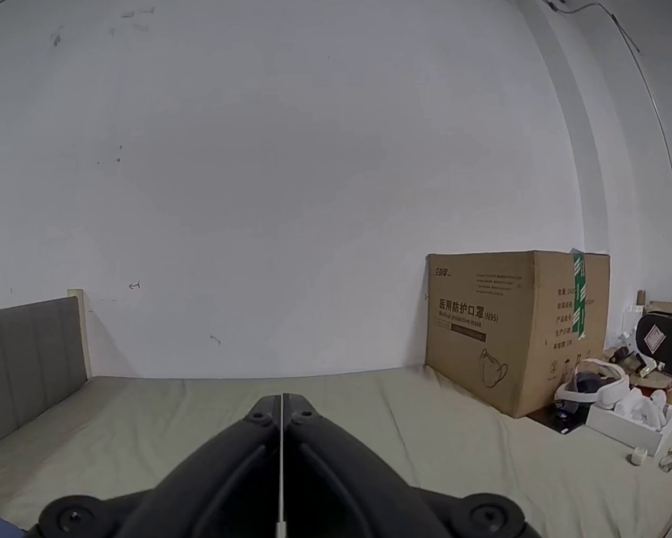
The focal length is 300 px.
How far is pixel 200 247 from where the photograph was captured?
1088mm

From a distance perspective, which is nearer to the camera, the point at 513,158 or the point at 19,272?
the point at 19,272

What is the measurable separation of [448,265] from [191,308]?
3.473 feet

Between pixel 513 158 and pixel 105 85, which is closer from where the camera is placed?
pixel 105 85

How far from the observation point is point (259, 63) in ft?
3.742

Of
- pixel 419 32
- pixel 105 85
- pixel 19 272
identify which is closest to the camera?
pixel 19 272

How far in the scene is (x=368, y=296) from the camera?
1.269 meters

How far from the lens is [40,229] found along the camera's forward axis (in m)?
0.875

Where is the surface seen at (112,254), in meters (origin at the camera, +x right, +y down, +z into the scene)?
(-0.905, -0.065, 0.987)

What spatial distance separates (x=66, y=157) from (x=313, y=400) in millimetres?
1490

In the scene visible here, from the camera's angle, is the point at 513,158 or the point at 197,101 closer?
the point at 197,101

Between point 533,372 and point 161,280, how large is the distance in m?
1.361

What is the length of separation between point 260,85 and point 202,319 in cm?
104.9

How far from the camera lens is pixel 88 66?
91.0 centimetres

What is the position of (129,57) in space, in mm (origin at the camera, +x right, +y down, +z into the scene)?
(-948, -1064, 972)

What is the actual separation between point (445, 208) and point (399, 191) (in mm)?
247

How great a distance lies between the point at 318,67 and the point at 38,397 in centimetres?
175.4

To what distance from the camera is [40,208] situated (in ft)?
2.863

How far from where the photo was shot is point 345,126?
124.2cm

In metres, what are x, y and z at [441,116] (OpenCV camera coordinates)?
(0.573, -0.774, 1.374)

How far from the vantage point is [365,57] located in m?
1.273

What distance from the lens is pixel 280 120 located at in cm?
116.7

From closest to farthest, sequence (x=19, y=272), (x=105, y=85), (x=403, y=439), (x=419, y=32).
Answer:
1. (x=403, y=439)
2. (x=19, y=272)
3. (x=105, y=85)
4. (x=419, y=32)
